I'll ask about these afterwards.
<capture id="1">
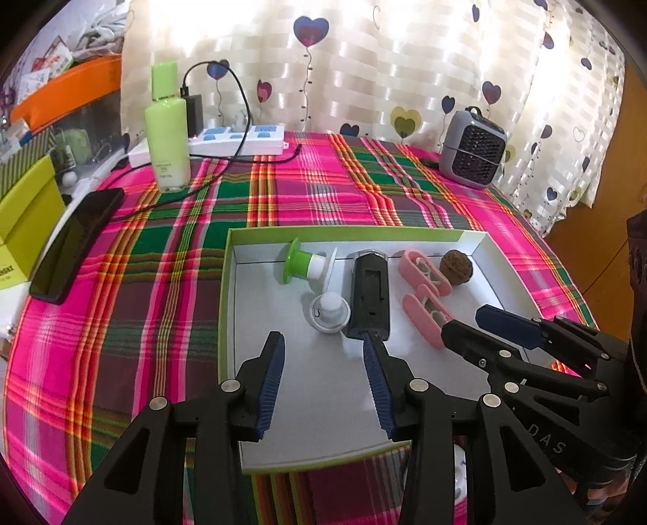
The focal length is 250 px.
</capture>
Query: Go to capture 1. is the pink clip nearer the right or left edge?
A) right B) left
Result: A)
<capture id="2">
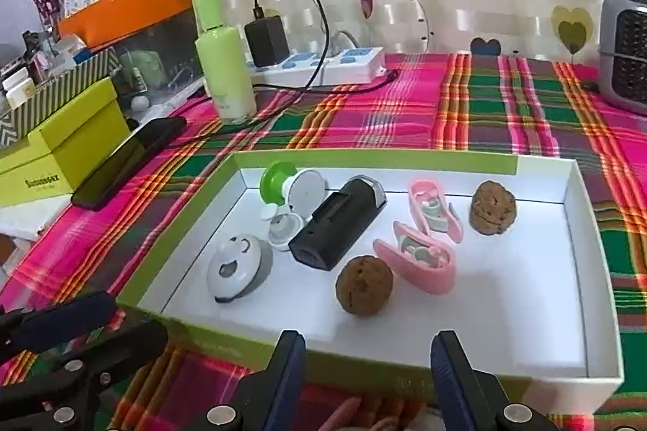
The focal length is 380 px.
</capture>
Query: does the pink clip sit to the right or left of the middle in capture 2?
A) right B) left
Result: A)
